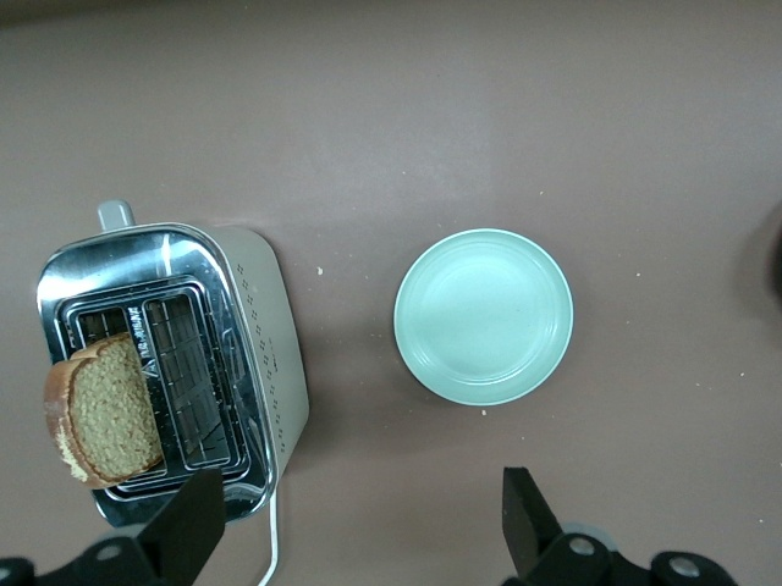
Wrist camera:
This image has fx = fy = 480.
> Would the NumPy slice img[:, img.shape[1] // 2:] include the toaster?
no
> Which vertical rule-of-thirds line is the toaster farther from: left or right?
right
